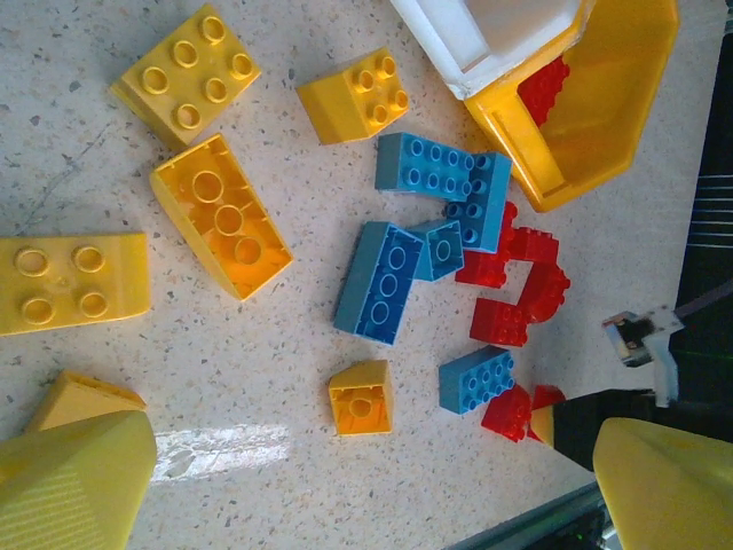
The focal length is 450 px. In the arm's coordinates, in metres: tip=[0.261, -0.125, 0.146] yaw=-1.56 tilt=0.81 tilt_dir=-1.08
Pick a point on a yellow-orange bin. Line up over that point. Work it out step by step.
Yellow-orange bin: pixel (586, 143)
Where the gripper would land: (162, 323)
Gap right in the image ≈ 0.290 m
Gap up in the image ≈ 0.099 m
Image right, in the arm's axes = (cos(yaw), sin(yaw)) = (cos(-1.56), sin(-1.56)) = (0.011, -1.000)
Image up, in the arm's axes = (-sin(yaw), cos(yaw)) = (1.000, 0.011)
Move = gap right · image right + gap up · image up = 0.290 · (0.011, -1.000) + 0.099 · (1.000, 0.011) = (0.102, -0.289) m
New position = tip + move = (0.261, -0.125) + (0.102, -0.289) = (0.363, -0.414) m
Distance to move = √(0.102² + (-0.289)²) = 0.306 m
Lined up before moving (within 0.02 m)? 0.306 ≥ 0.02, so no
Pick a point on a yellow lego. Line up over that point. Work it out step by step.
Yellow lego: pixel (195, 73)
Where the gripper would land: (162, 323)
Gap right in the image ≈ 0.010 m
Gap up in the image ≈ 0.101 m
Image right, in the arm's axes = (cos(yaw), sin(yaw)) = (cos(-1.56), sin(-1.56)) = (0.011, -1.000)
Image up, in the arm's axes = (-sin(yaw), cos(yaw)) = (1.000, 0.011)
Move = gap right · image right + gap up · image up = 0.010 · (0.011, -1.000) + 0.101 · (1.000, 0.011) = (0.101, -0.009) m
New position = tip + move = (0.261, -0.125) + (0.101, -0.009) = (0.362, -0.134) m
Distance to move = √(0.101² + (-0.009)²) = 0.101 m
Lined up before moving (within 0.02 m)? 0.101 ≥ 0.02, so no
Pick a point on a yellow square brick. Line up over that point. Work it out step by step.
Yellow square brick: pixel (360, 392)
Where the gripper would land: (162, 323)
Gap right in the image ≈ 0.097 m
Gap up in the image ≈ -0.052 m
Image right, in the arm's axes = (cos(yaw), sin(yaw)) = (cos(-1.56), sin(-1.56)) = (0.011, -1.000)
Image up, in the arm's axes = (-sin(yaw), cos(yaw)) = (1.000, 0.011)
Move = gap right · image right + gap up · image up = 0.097 · (0.011, -1.000) + (-0.052) · (1.000, 0.011) = (-0.051, -0.098) m
New position = tip + move = (0.261, -0.125) + (-0.051, -0.098) = (0.210, -0.223) m
Distance to move = √((-0.051)² + (-0.098)²) = 0.110 m
Lined up before moving (within 0.02 m)? 0.110 ≥ 0.02, so no
